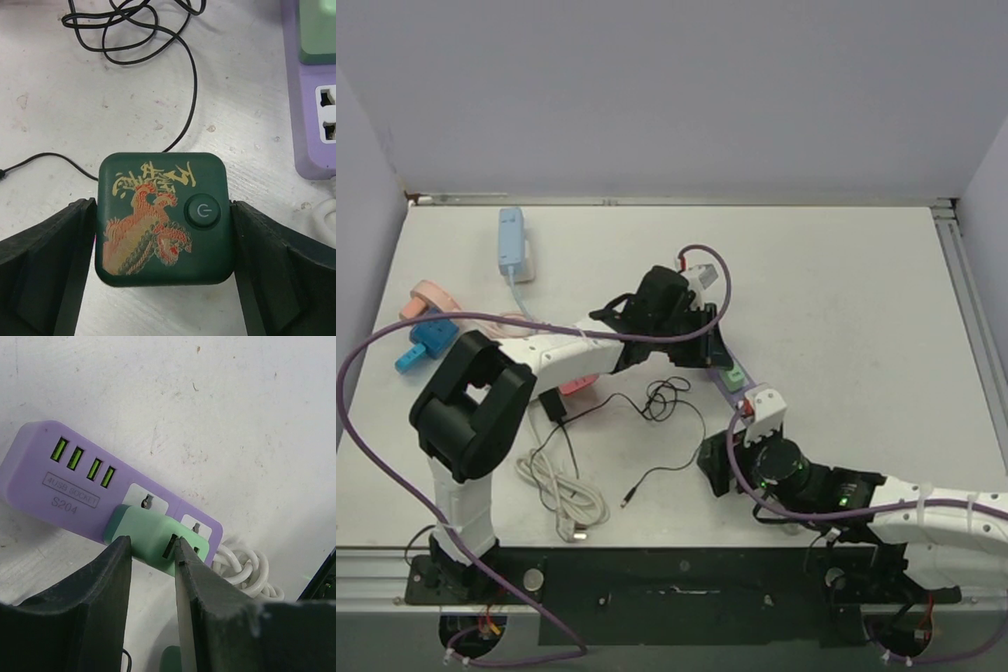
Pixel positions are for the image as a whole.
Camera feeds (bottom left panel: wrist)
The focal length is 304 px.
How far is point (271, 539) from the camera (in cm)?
34.6
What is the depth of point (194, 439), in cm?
24.9
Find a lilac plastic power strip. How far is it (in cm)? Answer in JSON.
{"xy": [70, 485], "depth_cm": 15.8}
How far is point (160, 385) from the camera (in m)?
0.219
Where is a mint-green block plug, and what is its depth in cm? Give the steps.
Location: (154, 535)
Endpoints: (145, 563), (168, 516)
Apparent span = √((168 - 145)² + (563 - 516)²) = 52 px
Actual span ≈ 2.6 cm
Depth = focal length × actual span / apparent span = 304 × 2.6 / 52 = 15.2 cm
